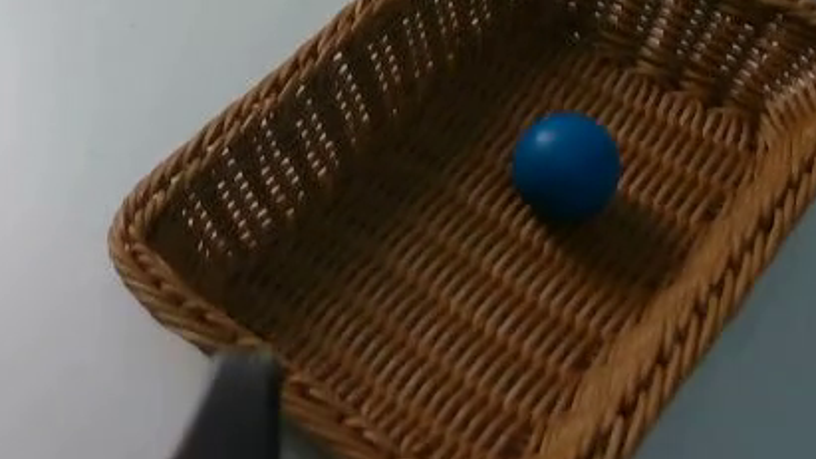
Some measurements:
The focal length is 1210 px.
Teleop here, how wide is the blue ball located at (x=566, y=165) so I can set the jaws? 0.042 metres
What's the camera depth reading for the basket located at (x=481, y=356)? 0.473 metres
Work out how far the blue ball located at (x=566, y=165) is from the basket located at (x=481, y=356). 0.085 metres
